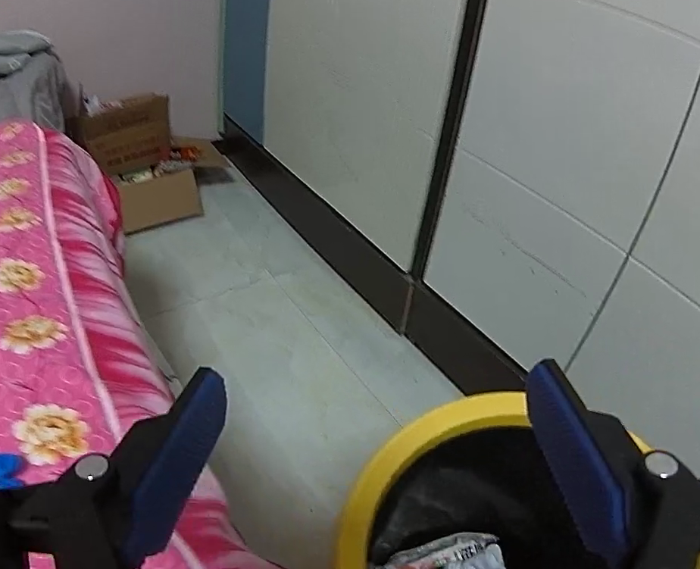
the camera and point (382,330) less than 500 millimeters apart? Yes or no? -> no
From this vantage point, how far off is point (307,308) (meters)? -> approximately 1.181 meters
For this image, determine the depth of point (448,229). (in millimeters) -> approximately 870 millimeters
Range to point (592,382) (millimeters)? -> approximately 690 millimeters
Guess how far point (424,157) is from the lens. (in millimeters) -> approximately 856 millimeters
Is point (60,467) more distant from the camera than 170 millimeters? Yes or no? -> yes
